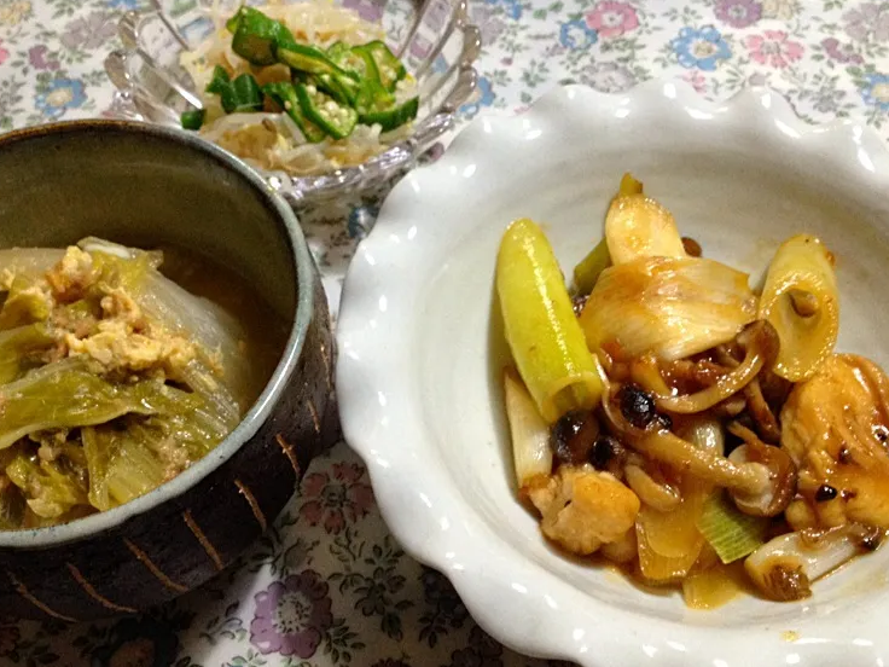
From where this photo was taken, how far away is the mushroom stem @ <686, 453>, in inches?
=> Approx. 12.8 inches.
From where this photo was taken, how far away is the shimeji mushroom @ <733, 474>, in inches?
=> Approx. 12.7 inches.
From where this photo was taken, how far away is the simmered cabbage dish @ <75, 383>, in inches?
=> Approx. 12.3 inches.
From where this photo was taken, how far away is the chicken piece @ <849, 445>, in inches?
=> Approx. 12.9 inches.
